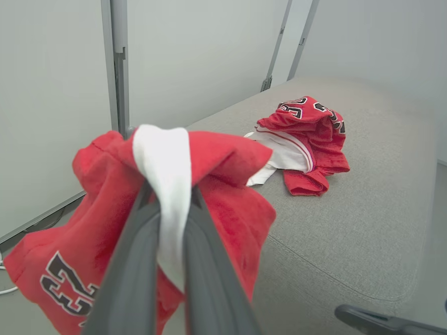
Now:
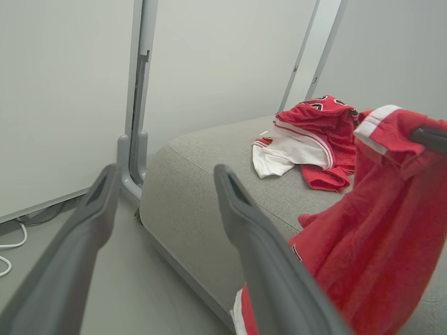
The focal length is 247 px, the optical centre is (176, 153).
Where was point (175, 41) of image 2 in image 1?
[151, 31]
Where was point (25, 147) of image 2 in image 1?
[16, 168]
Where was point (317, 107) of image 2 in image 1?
[296, 112]
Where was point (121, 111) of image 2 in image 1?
[105, 113]
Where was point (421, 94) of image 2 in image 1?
[408, 52]
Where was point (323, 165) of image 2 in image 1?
[303, 169]
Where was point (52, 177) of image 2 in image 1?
[48, 189]
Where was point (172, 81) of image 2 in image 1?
[153, 73]
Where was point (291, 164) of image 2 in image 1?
[273, 169]
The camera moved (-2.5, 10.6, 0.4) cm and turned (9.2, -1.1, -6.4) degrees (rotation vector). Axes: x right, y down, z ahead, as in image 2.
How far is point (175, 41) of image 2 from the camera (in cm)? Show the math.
Same point in image 1: (151, 31)
Lens distortion: small
Without the rotation = (151, 31) rotated by (-9.2, 1.1, 6.4) degrees = (168, 76)
Parallax in y = 76 - 41 = 35 px
Pixels from centre = 76 - 153 = -77 px
Depth = (focal length * move down - pixels from centre * move ahead) / parallax = (247 * 10.6 - (-77) * 0.4) / 35 = (2618.2 - (-30.8)) / 35 = 2649 / 35 = 75.7 cm
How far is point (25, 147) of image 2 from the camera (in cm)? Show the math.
Same point in image 1: (16, 168)
Lens distortion: small
Without the rotation = (16, 168) rotated by (-9.2, 1.1, 6.4) degrees = (17, 190)
Parallax in y = 190 - 147 = 43 px
Pixels from centre = 190 - 153 = 37 px
Depth = (focal length * move down - pixels from centre * move ahead) / parallax = (247 * 10.6 - 37 * 0.4) / 43 = (2618.2 - 14.8) / 43 = 2603.4 / 43 = 60.5 cm
